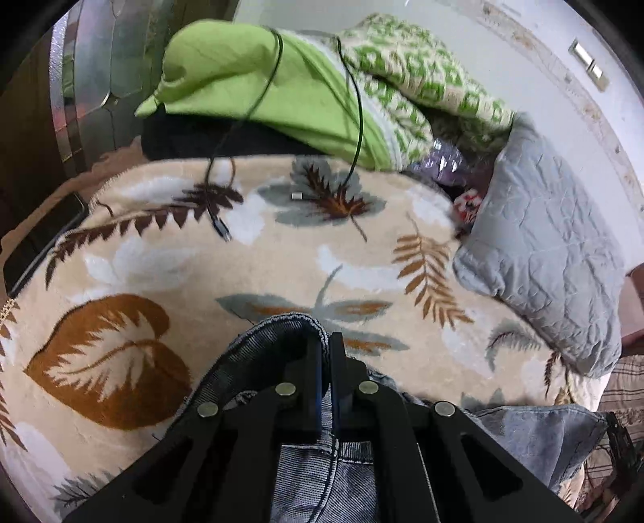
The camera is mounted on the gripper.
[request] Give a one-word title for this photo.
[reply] Laundry
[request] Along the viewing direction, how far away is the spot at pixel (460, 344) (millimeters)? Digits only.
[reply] 273
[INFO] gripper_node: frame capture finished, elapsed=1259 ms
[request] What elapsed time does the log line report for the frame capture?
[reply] 1259 ms
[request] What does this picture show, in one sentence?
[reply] A robot gripper holds a piece of dark denim over a cream blanket printed with leaves, with a cable, green fabrics and a grey quilted pillow lying around it.
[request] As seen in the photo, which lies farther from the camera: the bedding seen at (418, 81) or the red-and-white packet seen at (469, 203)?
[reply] red-and-white packet
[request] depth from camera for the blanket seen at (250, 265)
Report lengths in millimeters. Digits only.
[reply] 228
